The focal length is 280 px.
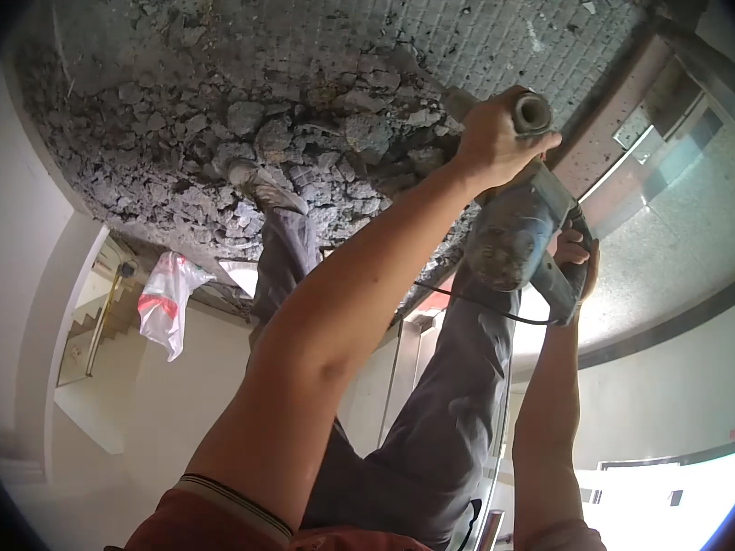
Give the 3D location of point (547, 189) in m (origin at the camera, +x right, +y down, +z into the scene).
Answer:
(0.246, -0.117, 0.316)

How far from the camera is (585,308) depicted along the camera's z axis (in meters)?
1.063

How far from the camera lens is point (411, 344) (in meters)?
1.458

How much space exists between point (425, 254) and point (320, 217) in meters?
0.660

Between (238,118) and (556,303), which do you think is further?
(238,118)

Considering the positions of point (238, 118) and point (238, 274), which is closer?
point (238, 118)

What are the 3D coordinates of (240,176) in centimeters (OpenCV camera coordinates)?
(-33.9, -26.0, 66.0)

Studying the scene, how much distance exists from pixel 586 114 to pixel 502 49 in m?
0.214

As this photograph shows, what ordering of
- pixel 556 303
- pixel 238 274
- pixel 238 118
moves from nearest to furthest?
pixel 556 303
pixel 238 118
pixel 238 274

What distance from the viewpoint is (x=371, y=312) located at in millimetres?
222

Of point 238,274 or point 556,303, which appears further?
point 238,274

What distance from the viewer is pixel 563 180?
48.5 cm

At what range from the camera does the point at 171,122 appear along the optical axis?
579 millimetres

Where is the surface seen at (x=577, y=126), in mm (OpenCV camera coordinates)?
(416, -291, 383)

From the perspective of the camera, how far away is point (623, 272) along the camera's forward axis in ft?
2.479

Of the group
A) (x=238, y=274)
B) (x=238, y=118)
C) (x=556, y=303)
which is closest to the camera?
(x=556, y=303)

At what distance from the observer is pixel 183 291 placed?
143.3 cm

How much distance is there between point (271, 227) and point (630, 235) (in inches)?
41.89

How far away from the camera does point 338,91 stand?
0.479 m

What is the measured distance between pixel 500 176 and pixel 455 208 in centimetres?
6.0

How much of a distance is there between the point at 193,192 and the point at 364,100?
2.358 ft

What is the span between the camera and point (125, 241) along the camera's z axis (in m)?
1.603

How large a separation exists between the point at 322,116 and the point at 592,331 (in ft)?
5.897
